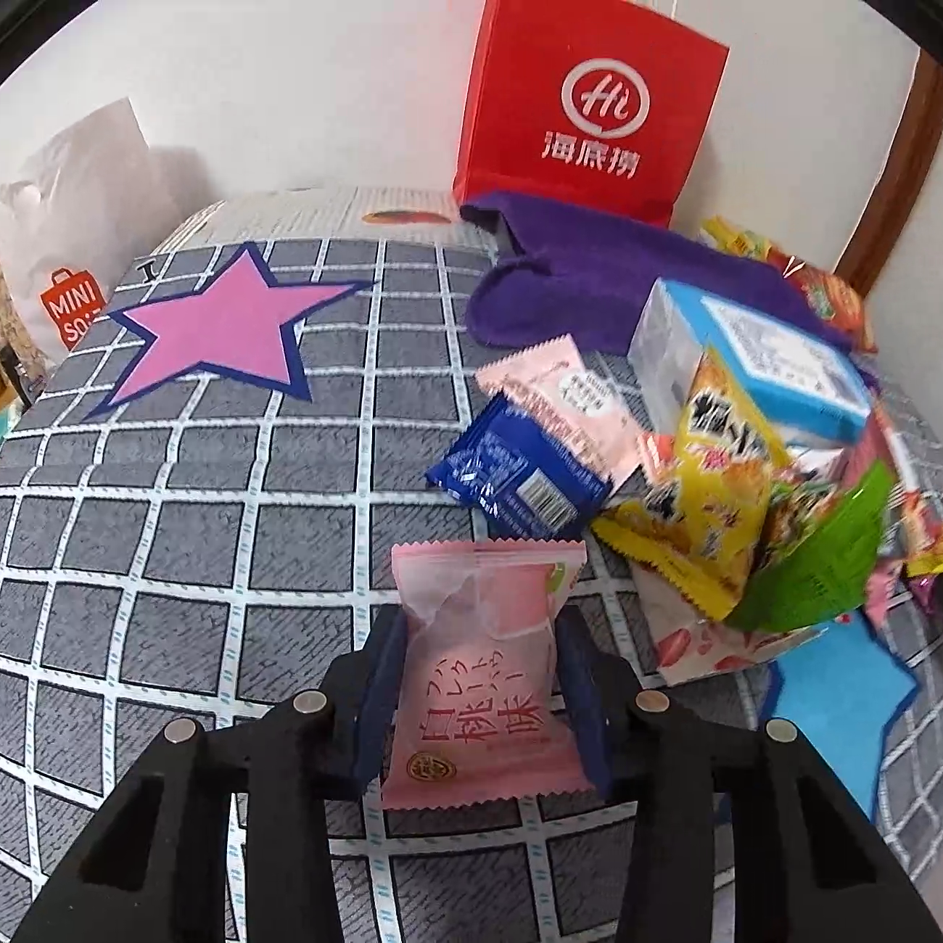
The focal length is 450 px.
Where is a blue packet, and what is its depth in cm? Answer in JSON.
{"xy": [505, 466], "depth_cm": 15.9}
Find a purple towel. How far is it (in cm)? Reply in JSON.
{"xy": [545, 286], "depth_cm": 21.3}
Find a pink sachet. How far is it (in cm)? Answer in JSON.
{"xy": [476, 731], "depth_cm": 9.5}
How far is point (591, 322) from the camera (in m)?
0.228
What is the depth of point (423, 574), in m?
0.110
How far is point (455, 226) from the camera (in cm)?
34.0
